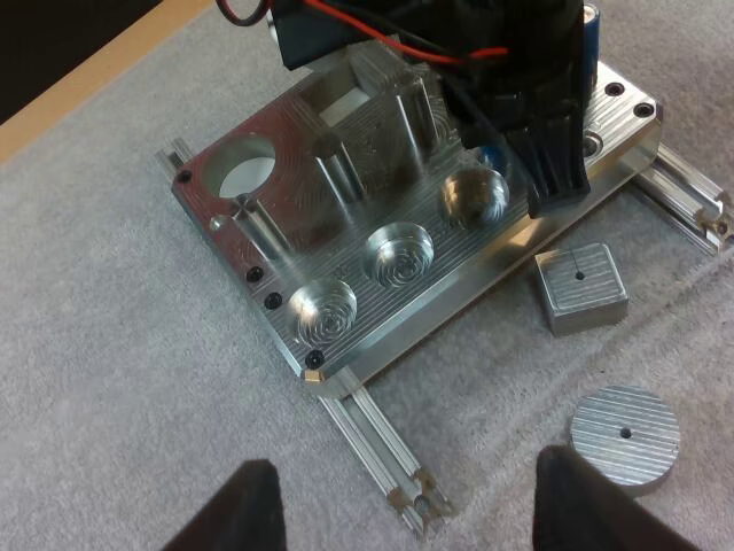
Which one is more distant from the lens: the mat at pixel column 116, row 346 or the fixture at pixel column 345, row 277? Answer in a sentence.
Between the fixture at pixel column 345, row 277 and the mat at pixel column 116, row 346, the one that lies farther from the camera is the mat.

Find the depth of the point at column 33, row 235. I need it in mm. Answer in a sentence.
Relative to the camera, the point at column 33, row 235 sits at a depth of 537mm.

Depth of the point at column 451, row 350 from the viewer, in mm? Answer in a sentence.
The point at column 451, row 350 lies at roughly 409mm from the camera.

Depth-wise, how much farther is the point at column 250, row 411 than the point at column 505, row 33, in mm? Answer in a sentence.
The depth gap between the point at column 505, row 33 and the farther point at column 250, row 411 is 175mm.

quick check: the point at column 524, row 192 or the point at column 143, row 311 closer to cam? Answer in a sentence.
Between the point at column 524, row 192 and the point at column 143, row 311, the one that comes first in depth is the point at column 524, row 192.

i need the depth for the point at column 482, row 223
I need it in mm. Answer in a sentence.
The range from the camera to the point at column 482, row 223 is 378mm.

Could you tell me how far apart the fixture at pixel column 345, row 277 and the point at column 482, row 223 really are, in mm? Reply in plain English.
Straight-line distance, the fixture at pixel column 345, row 277 to the point at column 482, row 223: 80mm.

